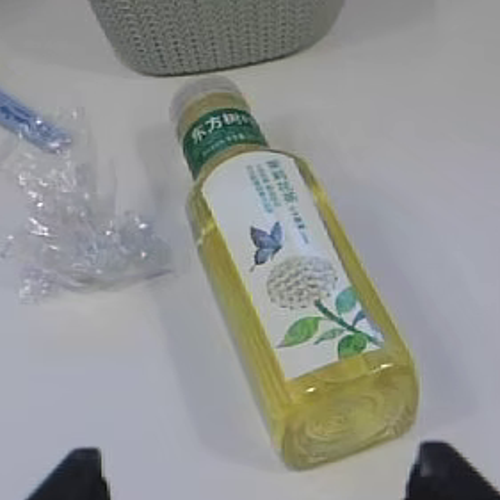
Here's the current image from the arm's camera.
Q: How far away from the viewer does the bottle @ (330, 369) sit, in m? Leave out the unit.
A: 0.318
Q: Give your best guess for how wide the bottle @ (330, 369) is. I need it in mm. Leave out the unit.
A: 59
